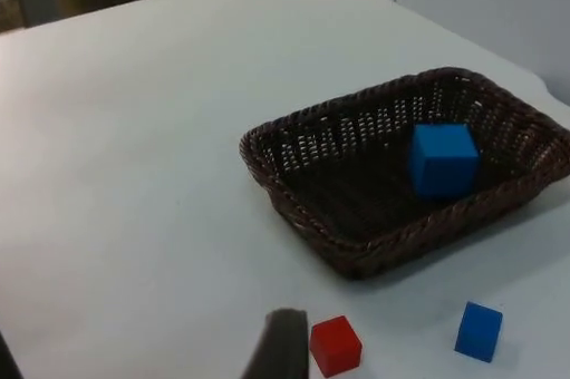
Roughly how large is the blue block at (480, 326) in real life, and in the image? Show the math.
Real size ≈ 3.9 cm
Edges: (471, 355), (487, 308)
Apparent size = sqrt((487 - 471)^2 + (355 - 308)^2) = 50 px
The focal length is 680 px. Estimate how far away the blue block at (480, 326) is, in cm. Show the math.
Distance = focal length * real size / apparent size = 680 * 3.9 / 50 = 53.0 cm
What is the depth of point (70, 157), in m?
0.716
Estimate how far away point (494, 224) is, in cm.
65.1
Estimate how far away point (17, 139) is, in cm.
73.7
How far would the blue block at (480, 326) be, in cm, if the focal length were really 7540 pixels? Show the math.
Distance = focal length * real size / apparent size = 7540 * 3.9 / 50 = 588.1 cm
